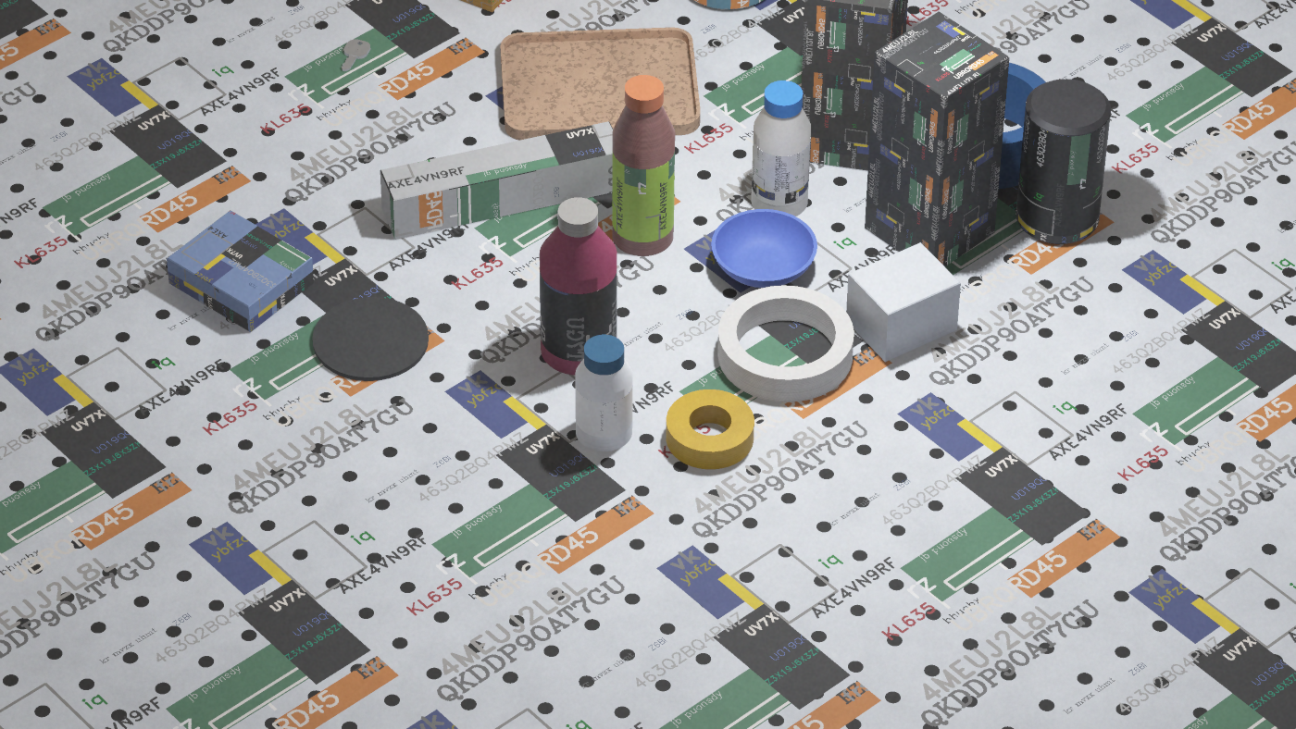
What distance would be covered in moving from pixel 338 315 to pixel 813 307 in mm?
367

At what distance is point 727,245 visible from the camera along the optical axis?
3428 mm

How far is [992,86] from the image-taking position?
3.33m

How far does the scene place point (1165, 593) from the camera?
3.18 meters

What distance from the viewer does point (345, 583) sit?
3183 mm

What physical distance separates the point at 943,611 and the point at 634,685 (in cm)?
23.5

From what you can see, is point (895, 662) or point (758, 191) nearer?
point (895, 662)

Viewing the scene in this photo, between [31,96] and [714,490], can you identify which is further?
[31,96]

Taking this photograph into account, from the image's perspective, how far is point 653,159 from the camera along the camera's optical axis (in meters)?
3.37

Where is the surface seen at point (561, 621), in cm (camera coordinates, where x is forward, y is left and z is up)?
(315.8, 6.3, -18.6)

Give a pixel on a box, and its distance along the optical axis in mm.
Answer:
(936, 139), 3328 mm

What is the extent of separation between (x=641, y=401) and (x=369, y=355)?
21.2 cm

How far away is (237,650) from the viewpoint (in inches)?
123.44

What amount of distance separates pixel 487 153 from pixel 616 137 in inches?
5.37

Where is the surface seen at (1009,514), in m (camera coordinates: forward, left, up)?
(3.237, -0.268, -0.111)

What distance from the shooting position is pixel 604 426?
10.704 ft

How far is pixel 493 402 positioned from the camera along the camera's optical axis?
3.32 meters
